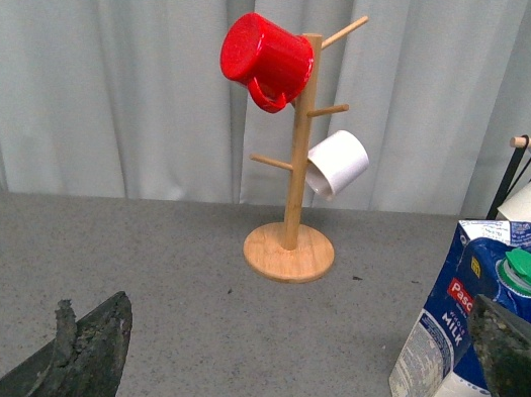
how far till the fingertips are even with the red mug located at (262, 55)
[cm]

About 32.2cm.

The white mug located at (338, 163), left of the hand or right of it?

Right.

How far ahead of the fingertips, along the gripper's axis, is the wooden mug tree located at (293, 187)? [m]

About 0.391m.

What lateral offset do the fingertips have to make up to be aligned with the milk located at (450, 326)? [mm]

Right by 141mm.

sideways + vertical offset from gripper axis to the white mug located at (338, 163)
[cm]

Right by 8.7cm and down by 10.6cm.

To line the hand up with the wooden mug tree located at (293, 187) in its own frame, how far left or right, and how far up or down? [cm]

Right by 3.4cm and down by 13.8cm.

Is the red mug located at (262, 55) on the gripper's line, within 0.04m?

Yes.

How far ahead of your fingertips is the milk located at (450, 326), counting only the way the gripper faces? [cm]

About 15.8cm.

